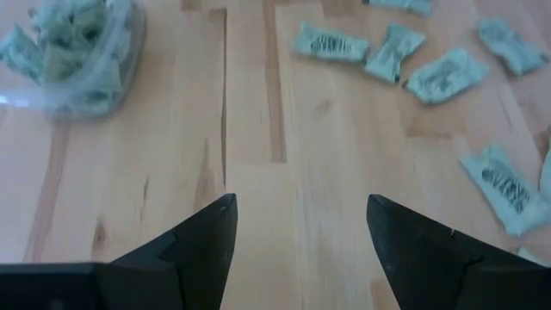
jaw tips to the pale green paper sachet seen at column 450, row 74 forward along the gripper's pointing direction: 12.8 centimeters
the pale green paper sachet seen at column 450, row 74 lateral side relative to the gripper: right
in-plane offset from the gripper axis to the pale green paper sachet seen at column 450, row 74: 12.4 centimeters to the right and 4.3 centimeters up
